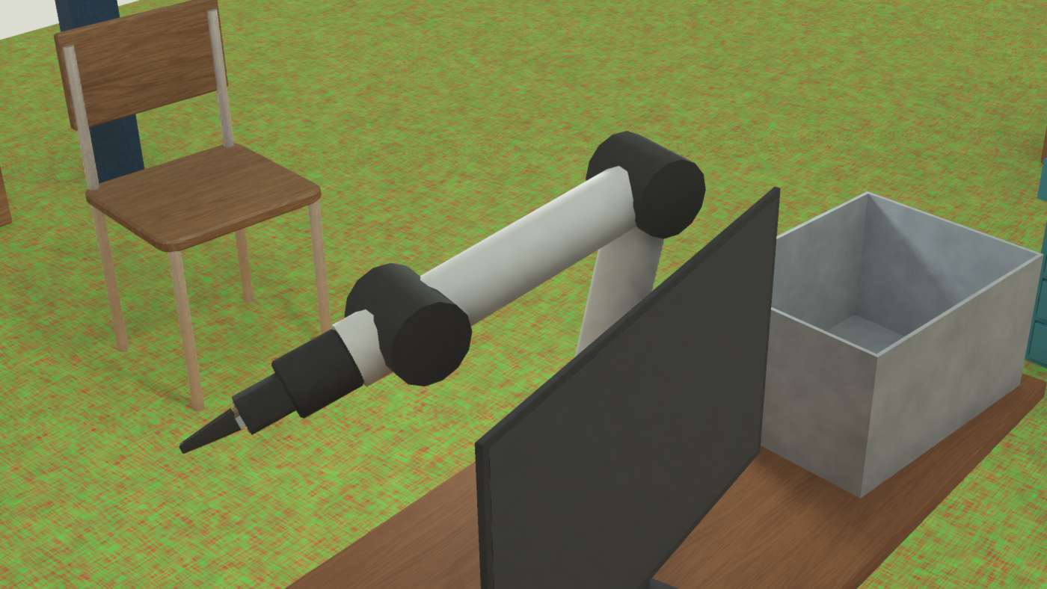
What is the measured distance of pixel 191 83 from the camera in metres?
3.481

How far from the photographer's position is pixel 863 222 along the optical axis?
2.193 metres

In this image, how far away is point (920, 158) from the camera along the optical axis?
4.606 meters

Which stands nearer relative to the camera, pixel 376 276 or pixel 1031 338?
pixel 376 276

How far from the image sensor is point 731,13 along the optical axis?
597.6cm

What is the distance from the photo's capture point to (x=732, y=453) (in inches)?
66.70

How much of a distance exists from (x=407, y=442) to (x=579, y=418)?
1963 mm

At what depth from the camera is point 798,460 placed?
75.60 inches

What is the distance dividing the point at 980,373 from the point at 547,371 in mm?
1629

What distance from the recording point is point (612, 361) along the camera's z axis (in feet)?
4.396

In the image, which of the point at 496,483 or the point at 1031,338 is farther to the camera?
the point at 1031,338

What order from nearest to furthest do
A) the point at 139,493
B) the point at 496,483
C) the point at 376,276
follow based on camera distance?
the point at 496,483
the point at 376,276
the point at 139,493

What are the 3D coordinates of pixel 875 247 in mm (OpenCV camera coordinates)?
(553, -73, 2198)

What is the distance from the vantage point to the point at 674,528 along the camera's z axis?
1592 millimetres

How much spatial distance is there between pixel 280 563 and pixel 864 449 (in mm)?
1450

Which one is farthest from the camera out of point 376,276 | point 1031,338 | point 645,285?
point 1031,338

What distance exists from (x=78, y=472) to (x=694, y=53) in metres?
3.221

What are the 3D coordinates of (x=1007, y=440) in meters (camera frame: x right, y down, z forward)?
(1.108, 0.335, 3.199)

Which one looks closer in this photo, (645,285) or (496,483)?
(496,483)

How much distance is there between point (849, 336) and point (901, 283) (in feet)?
0.383

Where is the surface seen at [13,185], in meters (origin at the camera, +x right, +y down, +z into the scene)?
(-1.656, -0.354, 4.542)

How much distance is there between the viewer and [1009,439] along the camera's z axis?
320.1 centimetres

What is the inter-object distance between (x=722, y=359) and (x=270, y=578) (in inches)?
60.16
